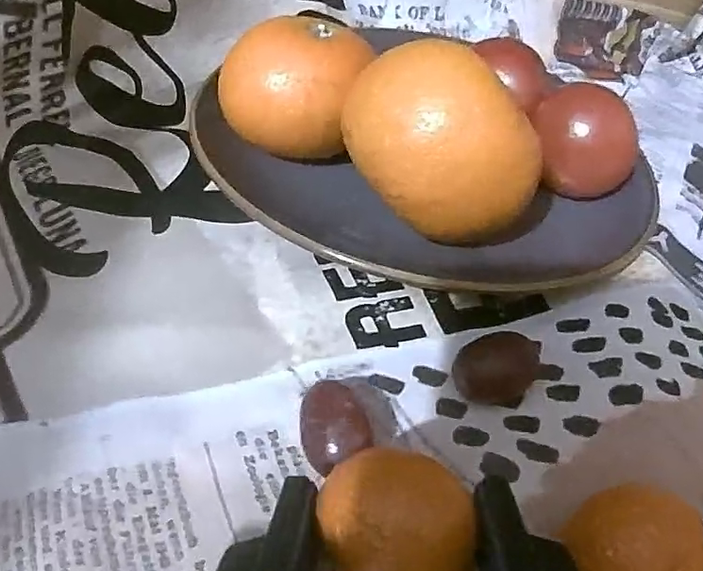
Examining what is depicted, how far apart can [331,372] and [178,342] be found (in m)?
0.046

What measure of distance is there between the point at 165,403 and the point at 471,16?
0.331 metres

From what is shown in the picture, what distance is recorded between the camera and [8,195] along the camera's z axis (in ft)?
0.655

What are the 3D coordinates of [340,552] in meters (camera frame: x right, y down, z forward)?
(-0.003, 0.049, 0.100)

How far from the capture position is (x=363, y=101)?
0.554 feet

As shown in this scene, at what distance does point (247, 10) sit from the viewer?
283 millimetres

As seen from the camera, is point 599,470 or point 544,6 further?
point 544,6

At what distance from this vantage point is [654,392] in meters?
0.165

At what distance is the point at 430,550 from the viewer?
9.5cm

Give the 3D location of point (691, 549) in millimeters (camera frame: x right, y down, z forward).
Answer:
(72, 55, 98)

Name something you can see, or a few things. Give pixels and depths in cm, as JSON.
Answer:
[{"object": "small mandarin", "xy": [395, 539], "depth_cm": 9.6}, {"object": "dark oval plate", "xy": [305, 199], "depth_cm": 20.1}]

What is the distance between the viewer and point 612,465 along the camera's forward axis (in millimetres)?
146

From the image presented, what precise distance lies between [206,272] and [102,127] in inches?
4.40

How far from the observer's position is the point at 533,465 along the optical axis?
146 mm

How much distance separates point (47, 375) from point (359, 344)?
0.094 meters

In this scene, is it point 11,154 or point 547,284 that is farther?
point 11,154

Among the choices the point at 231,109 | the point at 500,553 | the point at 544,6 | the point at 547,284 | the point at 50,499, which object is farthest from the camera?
the point at 544,6

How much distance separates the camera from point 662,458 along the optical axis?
0.148 meters
